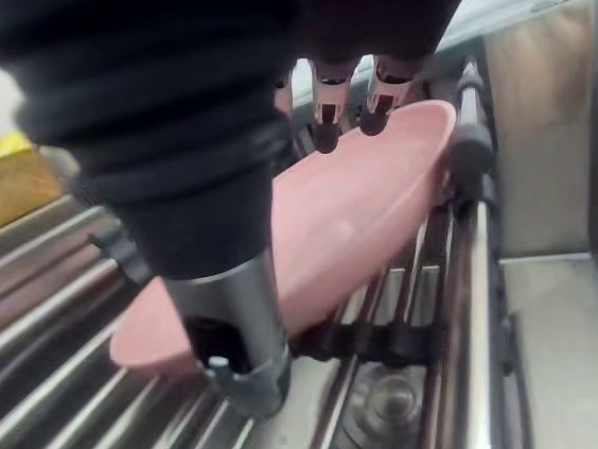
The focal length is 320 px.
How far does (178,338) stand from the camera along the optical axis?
163 millimetres

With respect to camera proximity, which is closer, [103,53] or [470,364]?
[103,53]

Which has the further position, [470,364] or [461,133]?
[461,133]

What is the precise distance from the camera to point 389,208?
0.108m

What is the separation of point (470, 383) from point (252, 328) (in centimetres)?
5.2

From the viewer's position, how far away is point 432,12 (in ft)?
0.236

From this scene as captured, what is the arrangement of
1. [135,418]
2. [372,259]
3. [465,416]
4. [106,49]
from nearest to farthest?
[106,49] → [465,416] → [372,259] → [135,418]

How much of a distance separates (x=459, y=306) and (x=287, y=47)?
7.6 cm

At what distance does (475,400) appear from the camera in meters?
0.071

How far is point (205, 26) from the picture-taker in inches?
1.75

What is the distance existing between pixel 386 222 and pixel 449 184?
52 millimetres

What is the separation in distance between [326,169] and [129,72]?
244 millimetres

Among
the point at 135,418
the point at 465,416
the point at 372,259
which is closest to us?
the point at 465,416

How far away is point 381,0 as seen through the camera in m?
0.066

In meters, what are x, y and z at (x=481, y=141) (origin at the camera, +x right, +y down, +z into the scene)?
(0.069, -0.031, 0.123)

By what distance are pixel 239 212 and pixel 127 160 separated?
0.019 meters

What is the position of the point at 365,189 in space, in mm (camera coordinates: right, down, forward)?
(48, -25, 234)

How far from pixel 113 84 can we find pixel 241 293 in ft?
0.132

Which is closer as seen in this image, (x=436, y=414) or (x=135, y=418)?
(x=436, y=414)

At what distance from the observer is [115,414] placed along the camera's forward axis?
0.575 feet

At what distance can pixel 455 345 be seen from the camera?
81 millimetres

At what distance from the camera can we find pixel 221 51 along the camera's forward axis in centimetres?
4.7

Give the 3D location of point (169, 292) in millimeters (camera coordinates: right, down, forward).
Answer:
(-27, 14, 66)
